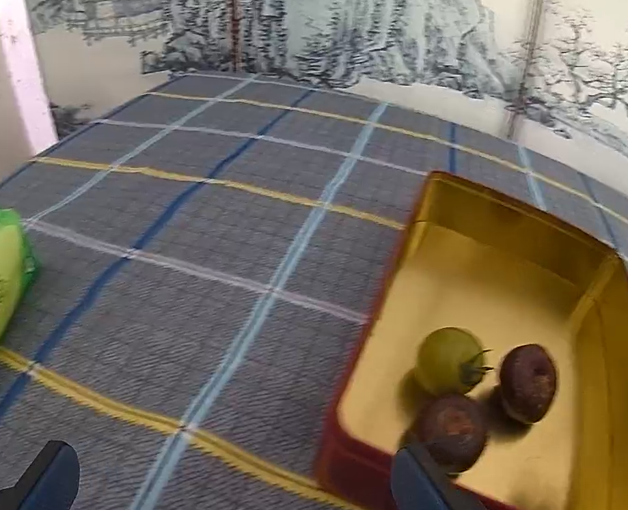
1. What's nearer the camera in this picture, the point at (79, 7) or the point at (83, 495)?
The point at (83, 495).
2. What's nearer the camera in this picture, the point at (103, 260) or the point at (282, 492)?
The point at (282, 492).
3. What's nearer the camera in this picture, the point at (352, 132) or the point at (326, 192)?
The point at (326, 192).
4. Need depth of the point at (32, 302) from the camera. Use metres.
Approx. 0.228 meters.
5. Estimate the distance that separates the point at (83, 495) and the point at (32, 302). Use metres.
Approx. 0.143 meters.
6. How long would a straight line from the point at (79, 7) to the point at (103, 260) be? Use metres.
Approx. 0.724 meters.
